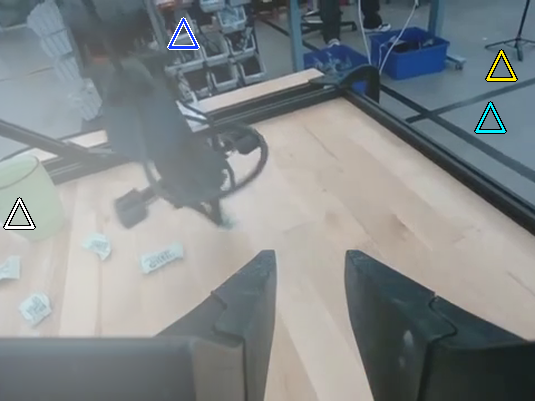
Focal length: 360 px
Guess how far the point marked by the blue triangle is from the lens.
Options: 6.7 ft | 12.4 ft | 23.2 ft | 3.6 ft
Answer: 6.7 ft
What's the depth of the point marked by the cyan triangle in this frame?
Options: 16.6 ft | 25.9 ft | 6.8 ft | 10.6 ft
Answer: 6.8 ft
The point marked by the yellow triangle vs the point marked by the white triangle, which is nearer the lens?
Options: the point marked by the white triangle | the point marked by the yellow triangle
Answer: the point marked by the white triangle
